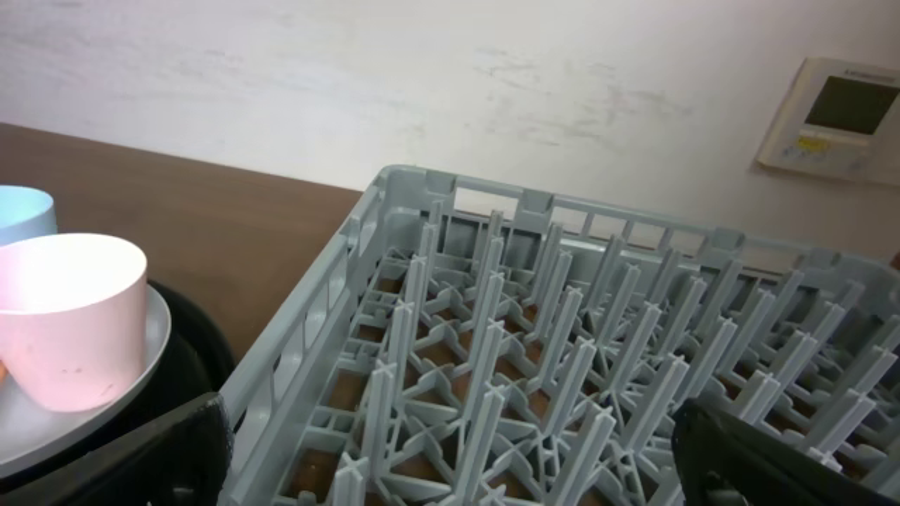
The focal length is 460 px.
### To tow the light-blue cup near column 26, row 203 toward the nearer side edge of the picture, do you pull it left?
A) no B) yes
B

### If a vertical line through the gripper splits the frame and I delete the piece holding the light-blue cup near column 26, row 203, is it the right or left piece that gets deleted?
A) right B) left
B

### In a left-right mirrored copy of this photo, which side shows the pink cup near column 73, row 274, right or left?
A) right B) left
A

